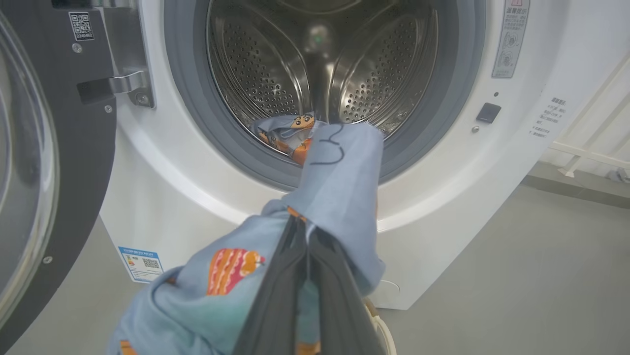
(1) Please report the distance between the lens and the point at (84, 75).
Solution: Around 18.0cm
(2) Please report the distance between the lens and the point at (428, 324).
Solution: Around 50.7cm
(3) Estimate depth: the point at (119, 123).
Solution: Around 25.8cm
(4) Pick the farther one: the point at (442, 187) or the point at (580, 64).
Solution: The point at (442, 187)
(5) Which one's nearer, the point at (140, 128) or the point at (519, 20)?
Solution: The point at (519, 20)
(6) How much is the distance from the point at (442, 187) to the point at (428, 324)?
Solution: Around 36.1cm
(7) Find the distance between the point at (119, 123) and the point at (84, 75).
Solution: Around 8.8cm
